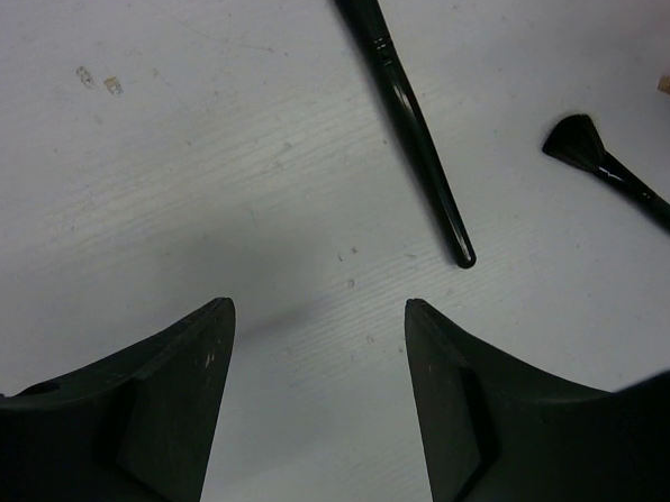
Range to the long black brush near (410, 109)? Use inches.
8.0 in.
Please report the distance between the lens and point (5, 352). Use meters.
0.181 m.
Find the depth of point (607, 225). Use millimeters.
249 mm.
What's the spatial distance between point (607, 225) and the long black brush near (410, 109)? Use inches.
5.4 in.
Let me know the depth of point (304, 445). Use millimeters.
217 mm.
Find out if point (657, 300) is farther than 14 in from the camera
No.
